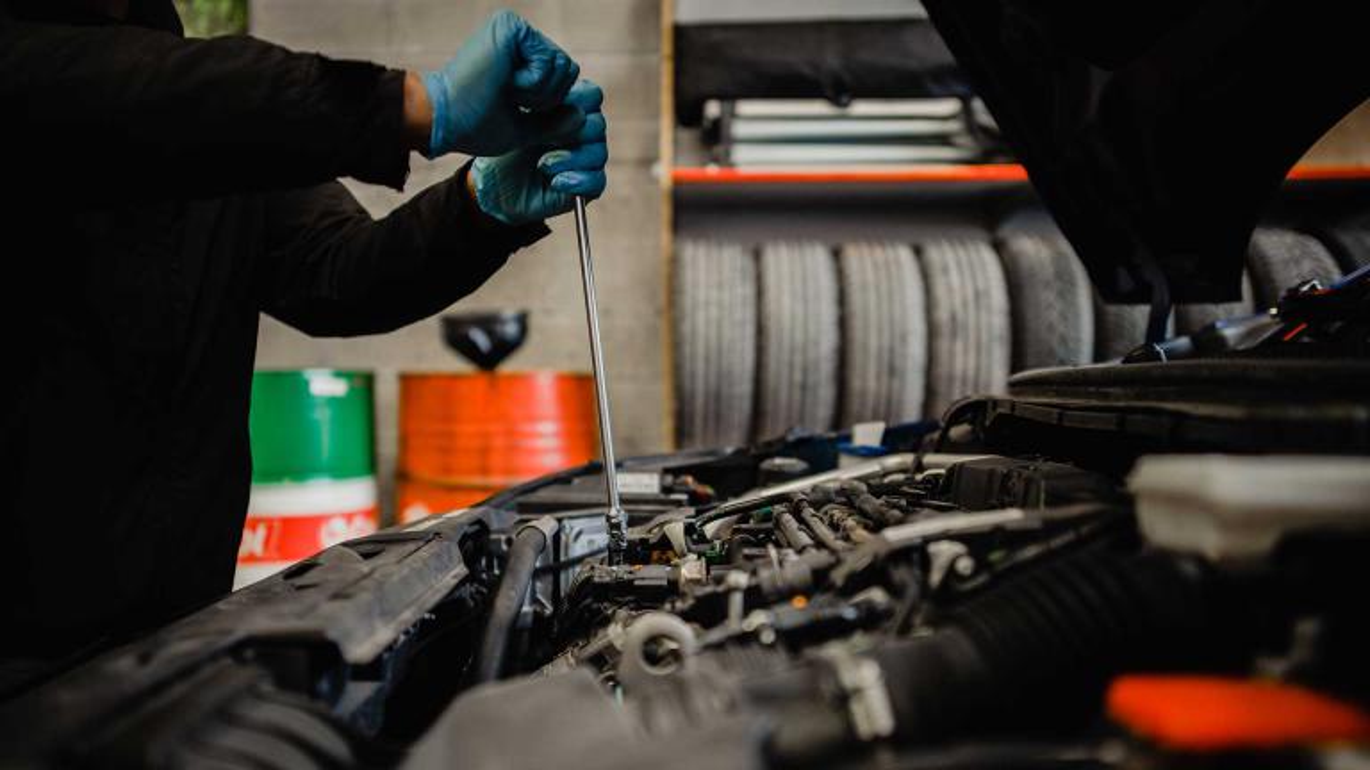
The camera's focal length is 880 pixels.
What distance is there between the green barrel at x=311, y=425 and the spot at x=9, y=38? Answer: The real-world distance between the green barrel at x=311, y=425 and the spot at x=9, y=38 is approximately 5.1 ft.
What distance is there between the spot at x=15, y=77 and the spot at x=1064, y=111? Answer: The real-world distance between the spot at x=15, y=77 and the spot at x=1064, y=111 is approximately 4.7 ft.
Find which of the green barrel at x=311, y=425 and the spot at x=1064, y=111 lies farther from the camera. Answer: Between the spot at x=1064, y=111 and the green barrel at x=311, y=425, the one that lies farther from the camera is the green barrel at x=311, y=425.
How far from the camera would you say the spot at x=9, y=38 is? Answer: The spot at x=9, y=38 is at a depth of 3.3 ft.
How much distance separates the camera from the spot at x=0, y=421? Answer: The distance from the camera to the spot at x=0, y=421 is 4.1 ft.
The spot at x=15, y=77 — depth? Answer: The spot at x=15, y=77 sits 3.2 ft from the camera.
